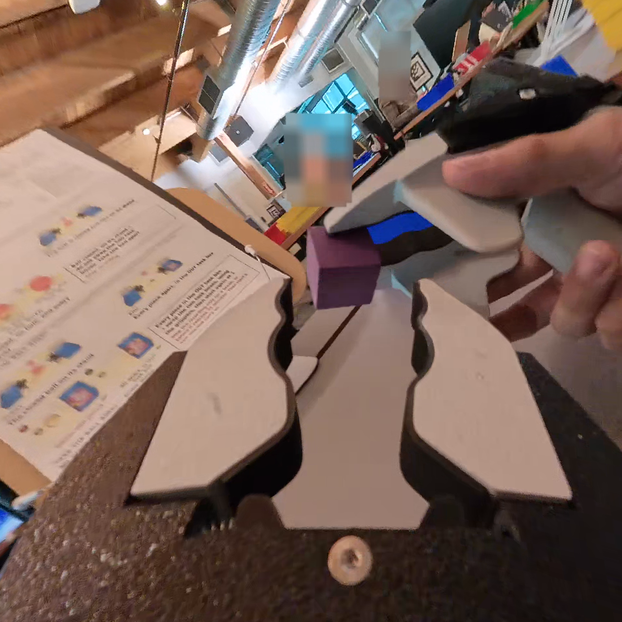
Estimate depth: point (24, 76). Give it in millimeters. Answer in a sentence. The estimated depth of point (24, 76) from the camera is 3875mm.
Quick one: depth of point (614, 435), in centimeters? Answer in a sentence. Point (614, 435) has a depth from the camera of 14.5cm.
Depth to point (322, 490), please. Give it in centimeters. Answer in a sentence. The depth of point (322, 490) is 27.3cm.
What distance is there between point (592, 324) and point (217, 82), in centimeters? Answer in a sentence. The estimated distance from point (217, 82) to point (592, 324) is 602.2cm.
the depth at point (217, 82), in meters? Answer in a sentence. The z-distance from the camera to point (217, 82) is 5.114m.
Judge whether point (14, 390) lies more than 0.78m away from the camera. Nope.
